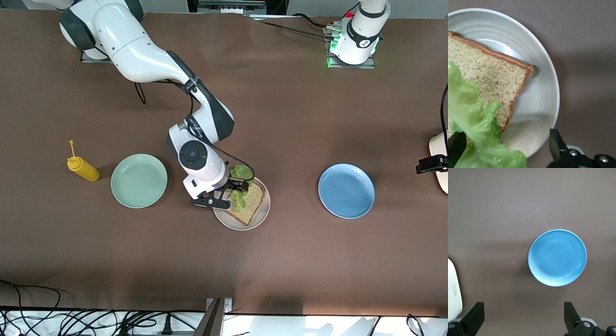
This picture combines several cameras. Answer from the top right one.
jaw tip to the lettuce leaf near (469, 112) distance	5.4 cm.
